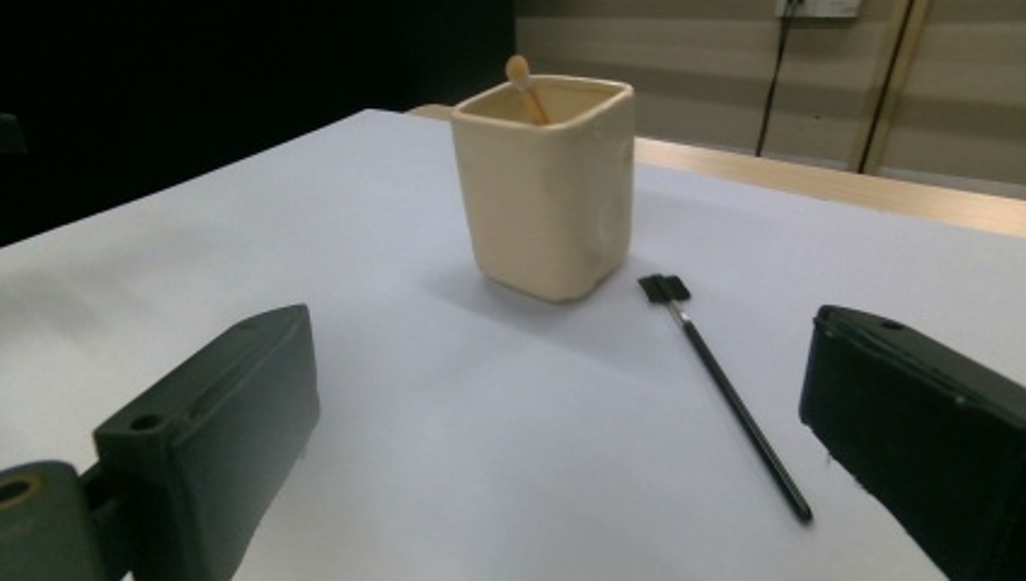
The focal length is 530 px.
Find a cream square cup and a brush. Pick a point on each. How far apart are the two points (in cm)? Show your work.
Cream square cup: pixel (545, 175), depth ≈ 26.2 cm
Brush: pixel (664, 286), depth ≈ 31.3 cm
Difference in the image plane ≈ 9.2 cm
Depth difference = 31.3 - 26.2 = 5.1 cm
Distance = √(difference in the image plane² + depth difference²) = √(9.2² + 5.1²) = 10.5 cm
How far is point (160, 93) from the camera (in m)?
0.920
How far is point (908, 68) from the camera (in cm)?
115.2
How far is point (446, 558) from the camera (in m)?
0.201
